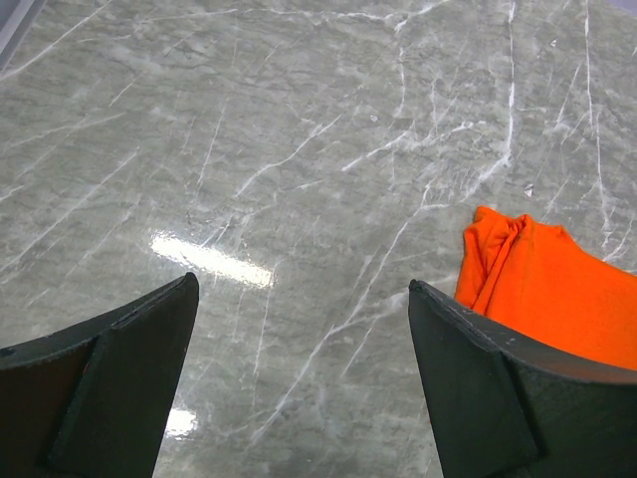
Prompt: The surface at (577, 159) and the surface at (208, 422): which is further from the camera?
Response: The surface at (577, 159).

Prompt: So how much further back is the surface at (476, 151) than the surface at (528, 384), then? Answer in inches. A rough figure will do.
Response: 13 inches.

Prompt: How far from the camera would you say the surface at (157, 97) is? Answer in inches. A rough figure will do.
Response: 14 inches.

Prompt: Tell me by how much the surface at (543, 79) is farther from the camera than the surface at (369, 253). Answer in inches. A rough figure will do.
Response: 3 inches.

